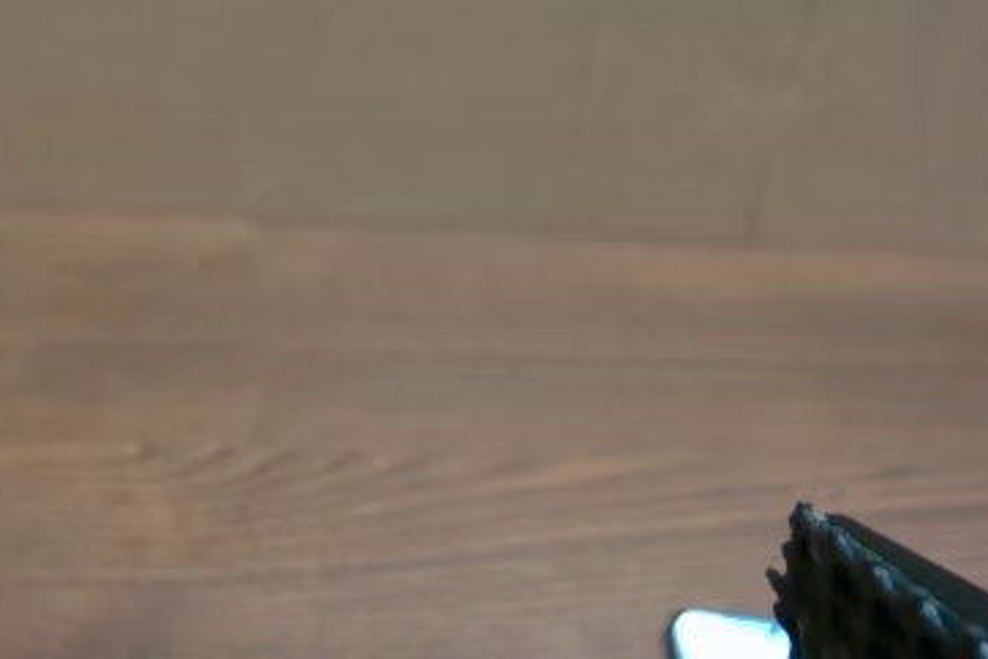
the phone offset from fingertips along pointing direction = 154 mm.
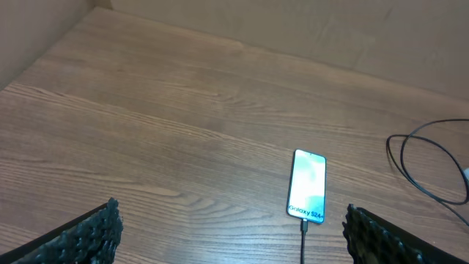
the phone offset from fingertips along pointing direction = 317 mm.
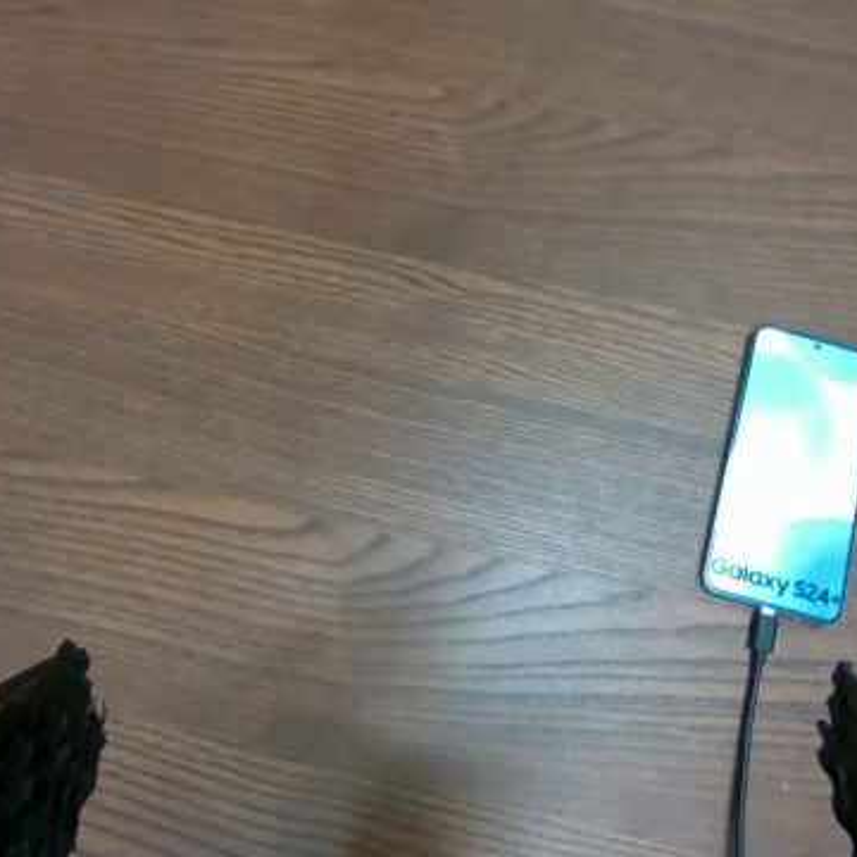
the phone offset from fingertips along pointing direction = 321 mm.
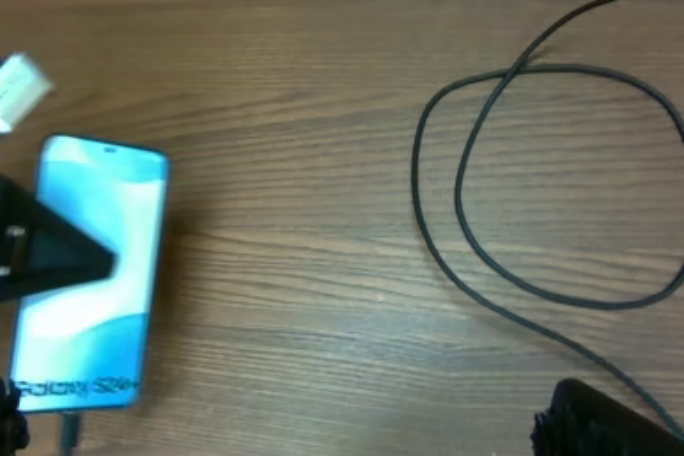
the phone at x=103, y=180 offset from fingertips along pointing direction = 241 mm.
